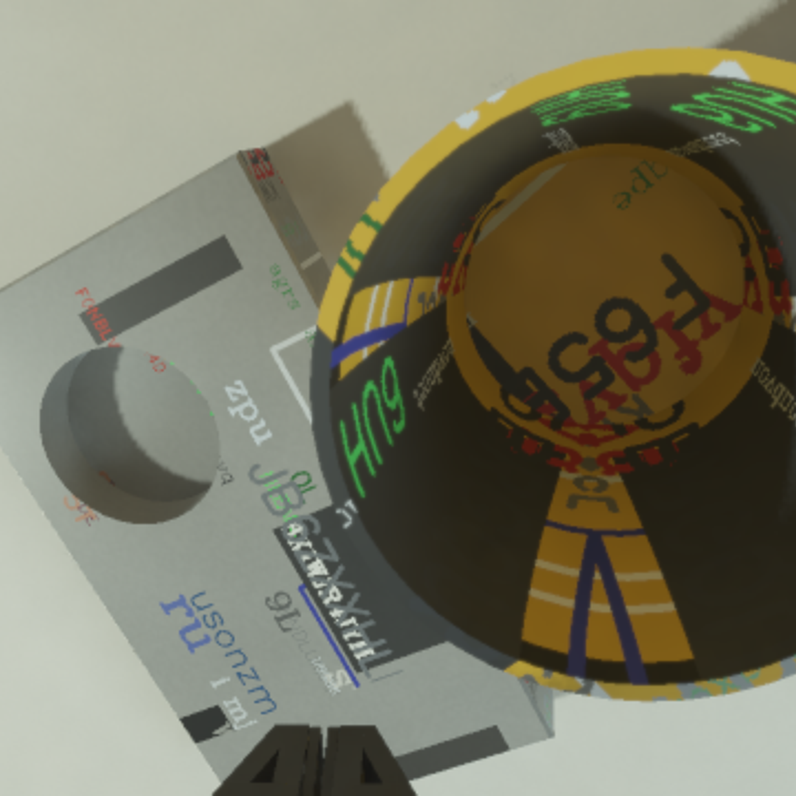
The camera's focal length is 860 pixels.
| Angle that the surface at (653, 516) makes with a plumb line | 11 deg |
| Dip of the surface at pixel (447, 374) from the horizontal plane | 78 deg |
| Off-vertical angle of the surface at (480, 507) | 10 deg |
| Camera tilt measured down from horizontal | 69 deg |
